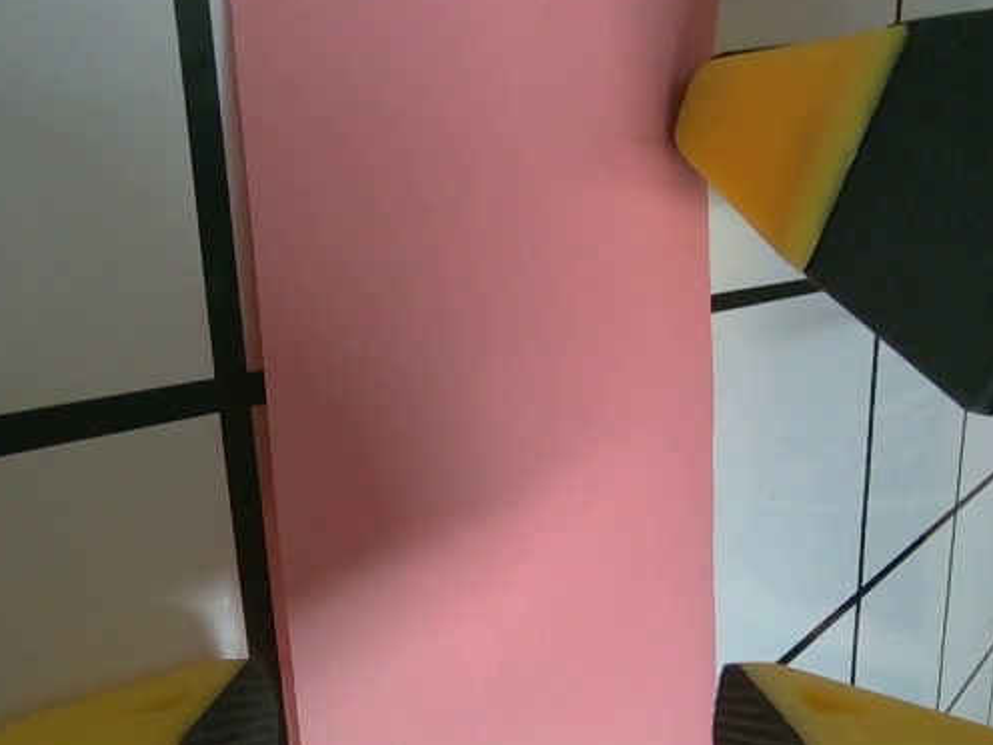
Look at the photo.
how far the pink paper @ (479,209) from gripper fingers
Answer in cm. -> The Euclidean distance from the gripper fingertips to the pink paper @ (479,209) is 6.6 centimeters.
